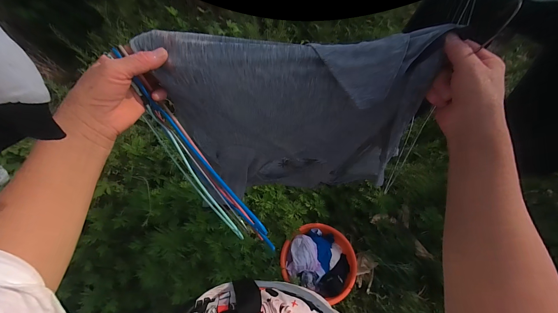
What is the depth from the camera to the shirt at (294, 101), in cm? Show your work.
Opposite edges: (130, 47), (444, 42)
Physical size across the line of sight ≈ 53.9 cm
Size in the image = √((444 − 130)² + (47 − 42)²) = 314 px
Focal length ≈ 240 px
Depth = focal length × physical size / size in the image = 240 × 53.9 / 314 = 41.2 cm
